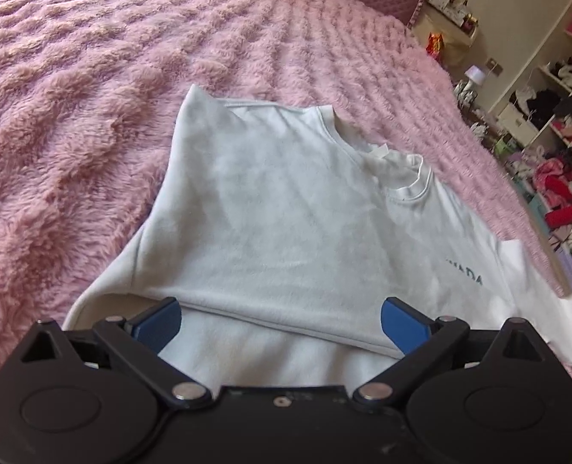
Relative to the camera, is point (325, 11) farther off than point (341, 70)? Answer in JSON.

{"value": true}

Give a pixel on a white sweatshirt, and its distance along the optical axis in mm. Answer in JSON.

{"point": [274, 210], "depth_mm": 267}

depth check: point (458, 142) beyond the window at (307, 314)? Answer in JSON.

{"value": null}

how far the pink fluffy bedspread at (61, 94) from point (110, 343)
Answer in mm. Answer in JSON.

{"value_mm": 286}

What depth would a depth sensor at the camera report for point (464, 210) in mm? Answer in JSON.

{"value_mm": 458}

